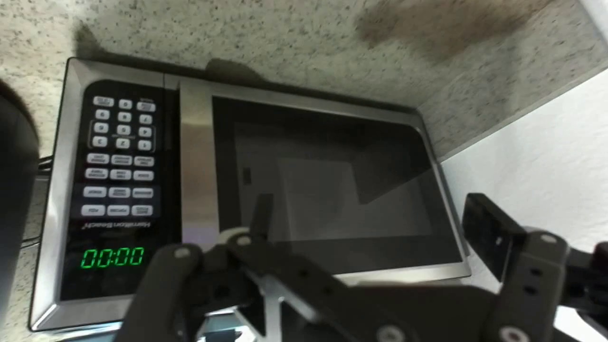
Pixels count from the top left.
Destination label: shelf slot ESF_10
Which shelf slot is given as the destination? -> ESF_10
From where this photo was taken, how far away is the microwave door at 327,190 in millimetres? Leave out the unit. -> 421
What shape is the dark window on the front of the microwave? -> Rectangular
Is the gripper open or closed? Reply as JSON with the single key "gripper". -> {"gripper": "open"}
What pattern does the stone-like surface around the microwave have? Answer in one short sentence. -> It has a speckled pattern of small dark flecks on a lighter background.
What distance is point 378,254 from the camera at in millimetres? Leave out the unit. -> 410
Tell me the distance from the camera to point 144,310. Report lengths in millimetres. Leave out the unit. -> 83
